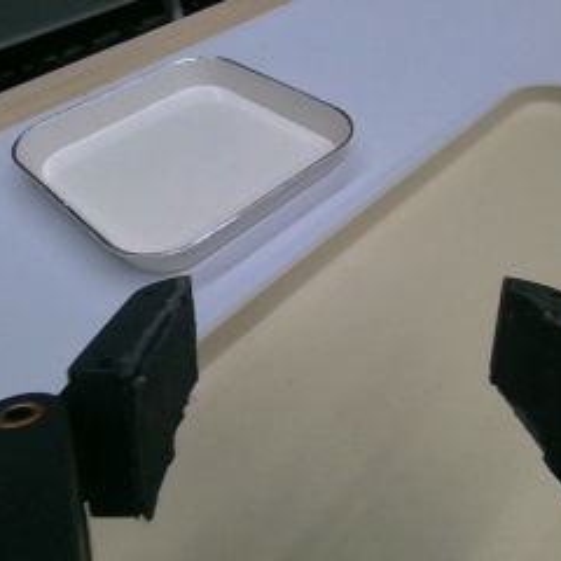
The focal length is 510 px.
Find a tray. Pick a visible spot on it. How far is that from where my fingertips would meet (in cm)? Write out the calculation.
Where the fingertips would meet: pixel (344, 314), depth ≈ 11.4 cm
Tray: pixel (169, 160), depth ≈ 29.9 cm
Ahead = object depth − fingertip depth = 29.9 − 11.4 = 18.5 cm
Right of the fingertips ≈ -8.8 cm
Down from the fingertips ≈ -7.9 cm
Straight-line distance = √(ahead² + right² + down²) = √(18.5² + (-8.8)² + (-7.9)²) = 22.0 cm
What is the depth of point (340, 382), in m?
0.20
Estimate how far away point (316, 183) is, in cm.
27.9
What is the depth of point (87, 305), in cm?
23.0
